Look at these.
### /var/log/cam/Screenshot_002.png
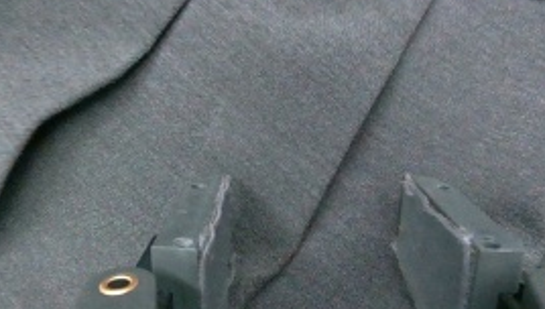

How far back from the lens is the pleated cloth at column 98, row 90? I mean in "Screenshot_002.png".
0.145 m
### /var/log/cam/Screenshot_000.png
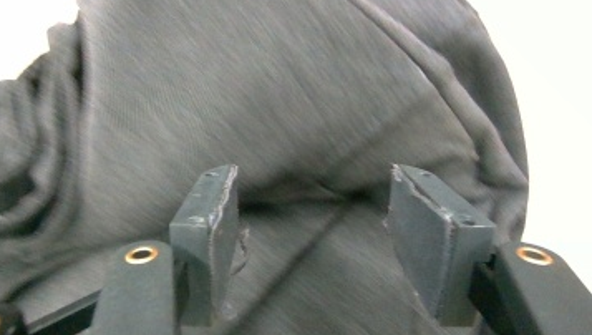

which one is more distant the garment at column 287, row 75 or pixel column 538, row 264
the garment at column 287, row 75
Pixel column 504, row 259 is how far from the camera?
0.066 m
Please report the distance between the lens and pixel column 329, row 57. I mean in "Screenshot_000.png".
0.141 m
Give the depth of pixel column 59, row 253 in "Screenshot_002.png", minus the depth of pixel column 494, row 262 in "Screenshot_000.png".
0.047 m
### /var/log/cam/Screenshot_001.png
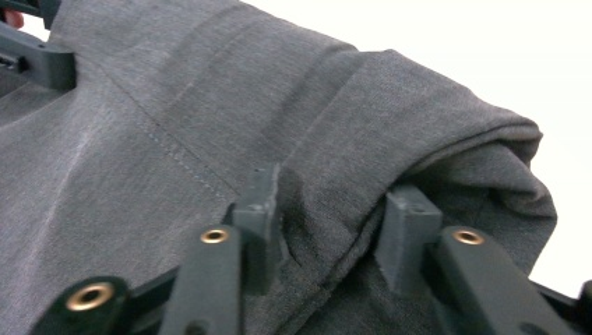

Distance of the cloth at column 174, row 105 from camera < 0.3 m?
yes
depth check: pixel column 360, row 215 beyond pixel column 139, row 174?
no
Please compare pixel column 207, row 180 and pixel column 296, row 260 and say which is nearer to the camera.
pixel column 296, row 260
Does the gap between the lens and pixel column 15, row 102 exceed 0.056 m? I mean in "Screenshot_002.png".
yes
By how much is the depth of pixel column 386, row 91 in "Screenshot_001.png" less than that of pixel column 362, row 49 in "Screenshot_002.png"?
0.037 m
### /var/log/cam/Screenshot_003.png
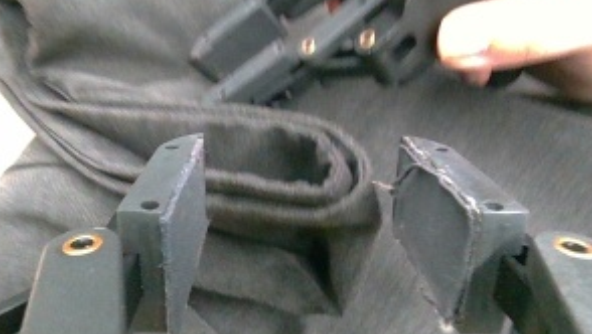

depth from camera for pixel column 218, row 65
0.192 m
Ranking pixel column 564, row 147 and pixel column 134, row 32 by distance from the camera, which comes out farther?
pixel column 564, row 147
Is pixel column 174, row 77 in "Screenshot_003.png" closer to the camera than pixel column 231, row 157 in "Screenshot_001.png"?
no
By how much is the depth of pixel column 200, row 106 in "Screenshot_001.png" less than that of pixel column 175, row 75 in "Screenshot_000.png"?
0.020 m
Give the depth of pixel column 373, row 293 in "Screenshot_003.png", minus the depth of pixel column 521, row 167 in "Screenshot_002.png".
0.073 m
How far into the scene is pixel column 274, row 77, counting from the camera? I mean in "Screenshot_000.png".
0.142 m
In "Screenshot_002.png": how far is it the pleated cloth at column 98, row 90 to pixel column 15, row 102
0.025 m
